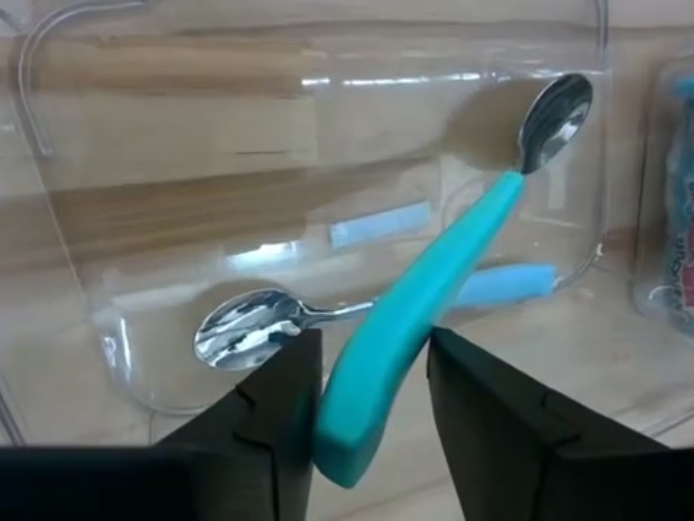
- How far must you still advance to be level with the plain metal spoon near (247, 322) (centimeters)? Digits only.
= 5.2
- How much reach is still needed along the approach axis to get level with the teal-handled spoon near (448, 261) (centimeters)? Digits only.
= 0.6
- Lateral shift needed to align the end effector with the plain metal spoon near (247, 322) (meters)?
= left by 0.041
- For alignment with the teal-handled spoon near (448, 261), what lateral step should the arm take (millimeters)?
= right by 16
